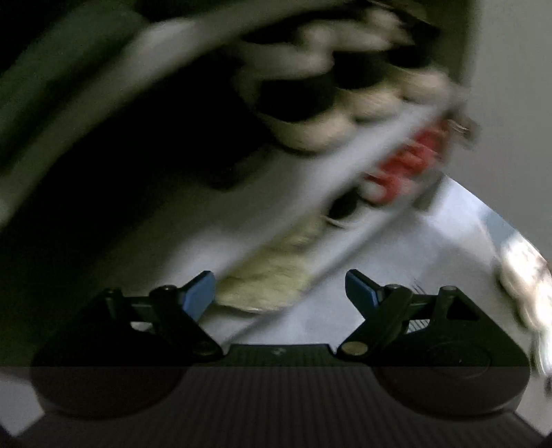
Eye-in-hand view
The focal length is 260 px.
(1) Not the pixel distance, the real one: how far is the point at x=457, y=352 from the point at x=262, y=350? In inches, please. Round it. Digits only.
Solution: 2
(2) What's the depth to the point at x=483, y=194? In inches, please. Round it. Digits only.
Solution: 17
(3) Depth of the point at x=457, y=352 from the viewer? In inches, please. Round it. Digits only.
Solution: 2
